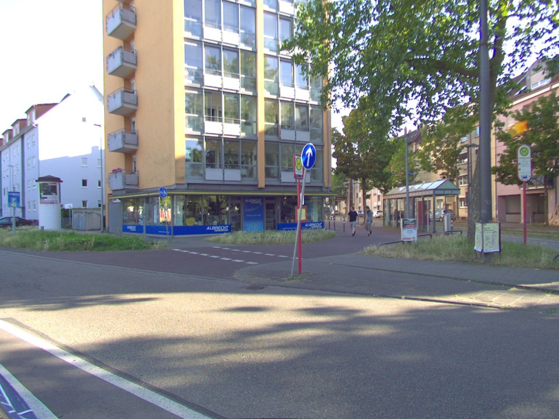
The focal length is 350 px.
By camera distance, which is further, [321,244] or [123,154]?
[123,154]

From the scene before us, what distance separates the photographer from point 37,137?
138 feet

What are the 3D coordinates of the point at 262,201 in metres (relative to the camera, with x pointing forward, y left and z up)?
(23.77, 1.17, 0.54)

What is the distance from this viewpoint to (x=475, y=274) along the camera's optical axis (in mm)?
8546

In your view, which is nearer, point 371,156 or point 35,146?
point 371,156

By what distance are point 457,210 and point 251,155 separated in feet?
96.3

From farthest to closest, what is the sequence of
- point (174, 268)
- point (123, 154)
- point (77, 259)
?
point (123, 154)
point (77, 259)
point (174, 268)

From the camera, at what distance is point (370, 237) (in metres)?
19.3

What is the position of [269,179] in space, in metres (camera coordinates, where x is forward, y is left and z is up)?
(22.62, 0.61, 1.89)

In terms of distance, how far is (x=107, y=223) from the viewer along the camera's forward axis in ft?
92.3

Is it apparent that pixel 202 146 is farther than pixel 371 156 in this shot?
No

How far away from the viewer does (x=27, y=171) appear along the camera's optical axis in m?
46.3

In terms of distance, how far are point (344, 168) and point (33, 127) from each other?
3838 centimetres

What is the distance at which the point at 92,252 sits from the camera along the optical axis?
47.8 feet

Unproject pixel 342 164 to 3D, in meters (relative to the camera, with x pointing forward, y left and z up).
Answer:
(32.15, -5.80, 4.03)

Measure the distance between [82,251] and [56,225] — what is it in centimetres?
1255

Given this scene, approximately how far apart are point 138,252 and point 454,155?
1526 inches

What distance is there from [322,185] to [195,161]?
872 centimetres

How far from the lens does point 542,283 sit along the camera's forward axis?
24.0ft

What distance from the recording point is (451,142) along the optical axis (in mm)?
40708

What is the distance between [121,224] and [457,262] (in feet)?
74.7

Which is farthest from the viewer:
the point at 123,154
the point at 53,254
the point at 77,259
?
the point at 123,154

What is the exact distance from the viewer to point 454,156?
136ft
